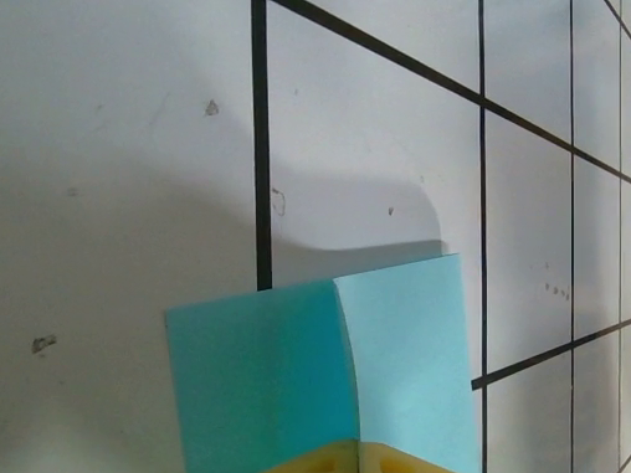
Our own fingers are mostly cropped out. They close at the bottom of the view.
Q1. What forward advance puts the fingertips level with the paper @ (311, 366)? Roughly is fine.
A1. 2 centimetres

